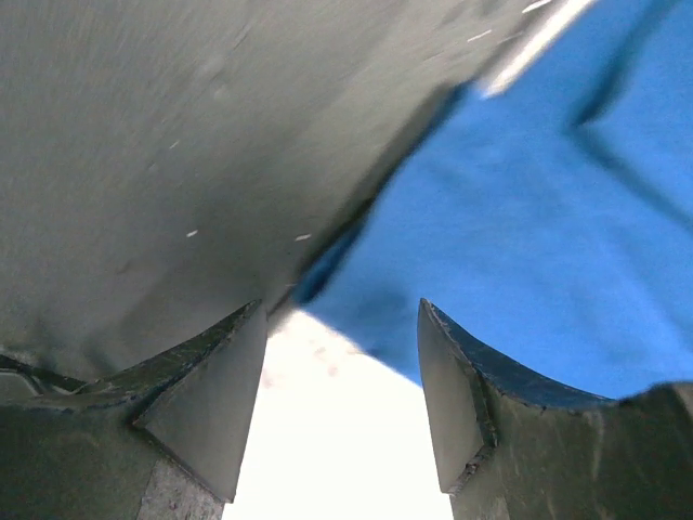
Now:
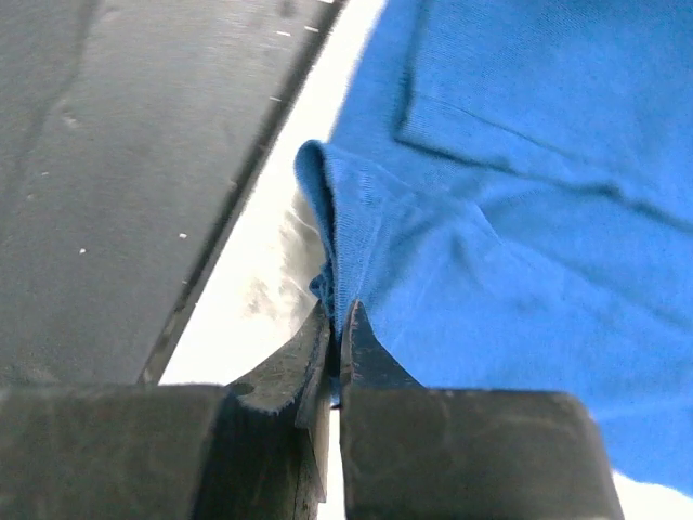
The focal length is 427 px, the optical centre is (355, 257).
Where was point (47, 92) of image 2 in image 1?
[200, 52]
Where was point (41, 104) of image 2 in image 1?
[191, 64]
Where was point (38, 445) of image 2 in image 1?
on the gripper
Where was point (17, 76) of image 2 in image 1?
[172, 26]
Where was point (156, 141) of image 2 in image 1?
[306, 131]
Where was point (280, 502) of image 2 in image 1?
on the gripper
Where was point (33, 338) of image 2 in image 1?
[121, 315]
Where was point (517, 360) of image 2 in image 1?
hidden
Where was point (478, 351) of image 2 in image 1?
hidden
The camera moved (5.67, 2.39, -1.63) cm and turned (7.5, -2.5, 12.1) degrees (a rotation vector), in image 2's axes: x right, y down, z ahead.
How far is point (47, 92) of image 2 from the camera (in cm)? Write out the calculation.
Same point in image 1: (200, 52)
Lens distortion: small
Corrected for the turn = (200, 52) rotated by (-7.5, 2.5, -12.1) degrees = (196, 151)
Parallax in x = 196 − 47 = 149 px
Pixels from centre = 196 − 355 = -159 px
Depth = (focal length × move right − pixels from centre × move ahead) ÷ parallax = (427 × 5.67 − (-159) × (-1.63)) ÷ 149 = (2421.09 − 259.17) ÷ 149 = 2161.92 ÷ 149 = 14.5 cm
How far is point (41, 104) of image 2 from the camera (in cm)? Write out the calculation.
Same point in image 1: (191, 64)
Lens distortion: small
Corrected for the turn = (191, 64) rotated by (-7.5, 2.5, -12.1) degrees = (190, 164)
Parallax in x = 190 − 41 = 149 px
Pixels from centre = 190 − 355 = -165 px
Depth = (focal length × move right − pixels from centre × move ahead) ÷ parallax = (427 × 5.67 − (-165) × (-1.63)) ÷ 149 = (2421.09 − 268.95) ÷ 149 = 2152.14 ÷ 149 = 14.4 cm
